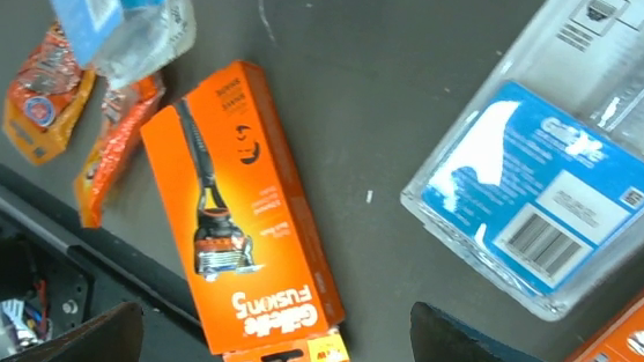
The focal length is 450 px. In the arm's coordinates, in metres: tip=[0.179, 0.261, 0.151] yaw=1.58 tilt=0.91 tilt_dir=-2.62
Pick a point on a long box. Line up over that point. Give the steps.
Long box: pixel (242, 224)
Going straight down, the gripper lands at: (403, 263)
Error right in the image ≈ -0.101 m
Error up in the image ≈ 0.020 m
Image right, in the arm's axes = (cos(yaw), sin(yaw)) = (cos(1.58), sin(1.58)) = (-0.009, 1.000)
Image up, in the arm's axes = (-sin(yaw), cos(yaw)) = (-1.000, -0.009)
Move = error right × image right + error up × image up = -0.101 × (-0.009, 1.000) + 0.020 × (-1.000, -0.009) = (-0.019, -0.101) m
New position = tip + move = (0.179, 0.261) + (-0.019, -0.101) = (0.160, 0.160) m
Distance to move = √((-0.019)² + (-0.101)²) = 0.103 m
Lined up before moving (within 0.02 m)? 0.103 ≥ 0.02, so no
